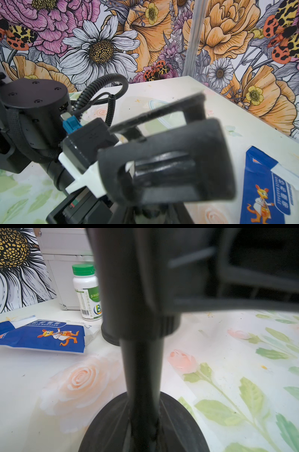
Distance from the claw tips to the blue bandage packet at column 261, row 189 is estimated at 22.3 centimetres.
